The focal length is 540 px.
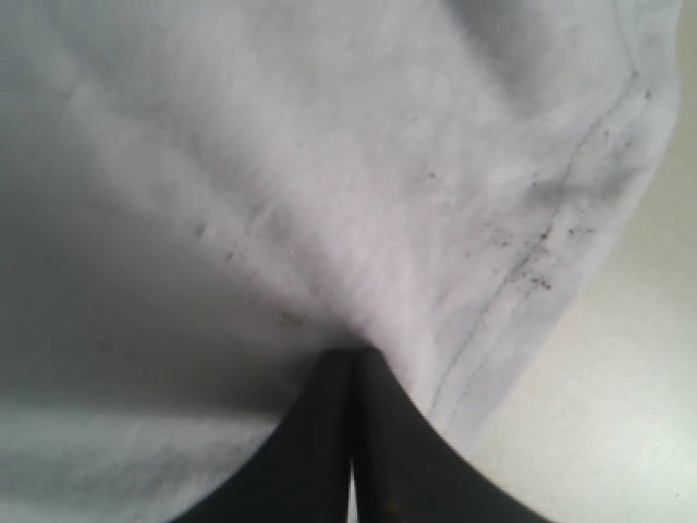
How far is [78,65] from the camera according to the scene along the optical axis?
0.299 ft

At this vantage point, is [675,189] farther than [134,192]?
Yes

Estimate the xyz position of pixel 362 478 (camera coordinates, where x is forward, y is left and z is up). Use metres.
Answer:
(0.093, -0.003, -0.041)

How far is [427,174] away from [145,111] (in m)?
0.058

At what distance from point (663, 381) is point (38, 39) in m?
0.169

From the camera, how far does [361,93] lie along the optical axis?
0.357 feet

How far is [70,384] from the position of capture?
9.9cm

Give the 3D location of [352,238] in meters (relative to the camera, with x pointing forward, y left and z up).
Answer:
(0.113, -0.001, 0.001)

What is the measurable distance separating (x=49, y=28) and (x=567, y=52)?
0.101 m

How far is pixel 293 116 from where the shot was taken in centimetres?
10.4

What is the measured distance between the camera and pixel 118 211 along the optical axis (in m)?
0.097

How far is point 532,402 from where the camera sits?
140 millimetres

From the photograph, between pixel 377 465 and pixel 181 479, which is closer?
pixel 377 465

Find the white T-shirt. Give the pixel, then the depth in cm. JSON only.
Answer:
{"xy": [327, 163], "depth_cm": 10.8}

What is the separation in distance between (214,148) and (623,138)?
0.095 m

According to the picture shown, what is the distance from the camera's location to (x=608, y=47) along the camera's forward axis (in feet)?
0.399

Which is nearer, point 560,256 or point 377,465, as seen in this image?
point 377,465

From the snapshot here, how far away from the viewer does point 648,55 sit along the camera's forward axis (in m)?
0.126
